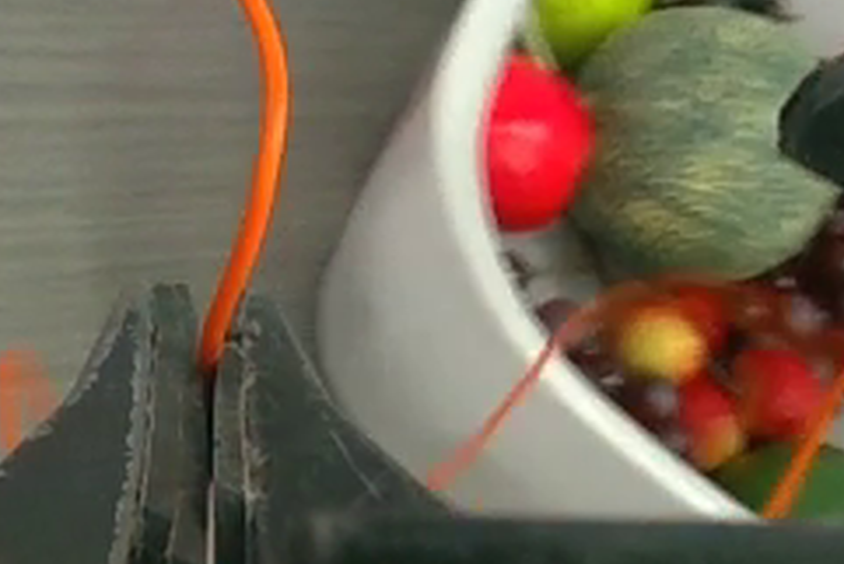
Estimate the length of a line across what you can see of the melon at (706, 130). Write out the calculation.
Physical size ≈ 11.1 cm
Opposite edges: (703, 274), (710, 8)
Size in the image = √((710 − 703)² + (274 − 8)²) = 266 px
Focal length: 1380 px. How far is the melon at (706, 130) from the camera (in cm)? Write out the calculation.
Distance from the camera = focal length × physical size / size in the image = 1380 × 11.1 / 266 = 57.6 cm
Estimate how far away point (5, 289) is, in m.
0.508
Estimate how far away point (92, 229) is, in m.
0.535
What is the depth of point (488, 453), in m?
0.477
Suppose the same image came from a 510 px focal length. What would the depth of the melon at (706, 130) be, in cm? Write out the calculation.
Distance from the camera = focal length × physical size / size in the image = 510 × 11.1 / 266 = 21.3 cm
